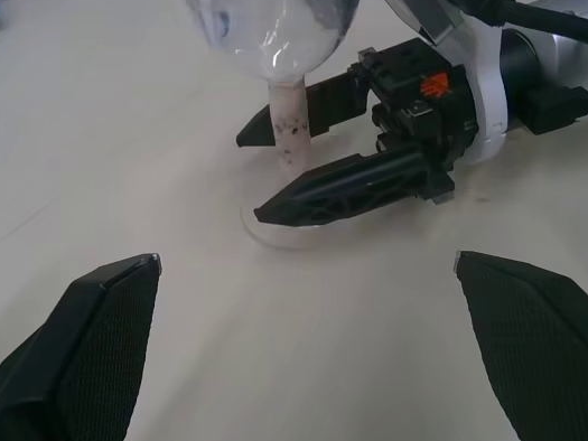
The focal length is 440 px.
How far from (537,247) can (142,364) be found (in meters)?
0.192

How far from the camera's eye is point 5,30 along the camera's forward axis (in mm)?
491

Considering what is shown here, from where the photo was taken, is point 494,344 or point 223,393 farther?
point 223,393

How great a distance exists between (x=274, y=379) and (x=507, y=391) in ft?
0.380

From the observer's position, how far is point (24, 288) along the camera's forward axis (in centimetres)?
23.0

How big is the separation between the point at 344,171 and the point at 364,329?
0.224 feet

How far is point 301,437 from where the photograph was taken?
165 mm

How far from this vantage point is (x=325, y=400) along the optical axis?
0.174 meters

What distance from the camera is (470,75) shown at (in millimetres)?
186

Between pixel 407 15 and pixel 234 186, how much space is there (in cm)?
13.4

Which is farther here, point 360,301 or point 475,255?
point 360,301

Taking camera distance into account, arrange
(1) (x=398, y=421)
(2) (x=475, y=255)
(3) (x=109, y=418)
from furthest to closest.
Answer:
(1) (x=398, y=421), (2) (x=475, y=255), (3) (x=109, y=418)

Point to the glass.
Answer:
[276,24]

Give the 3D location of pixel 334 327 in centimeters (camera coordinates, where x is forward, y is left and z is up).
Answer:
(19.5, -1.8, -4.7)

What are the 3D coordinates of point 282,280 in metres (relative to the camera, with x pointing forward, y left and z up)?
(0.216, 0.005, -0.029)

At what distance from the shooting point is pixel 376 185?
190 millimetres

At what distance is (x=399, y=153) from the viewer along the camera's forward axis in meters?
0.190

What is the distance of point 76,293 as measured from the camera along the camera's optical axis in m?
0.073
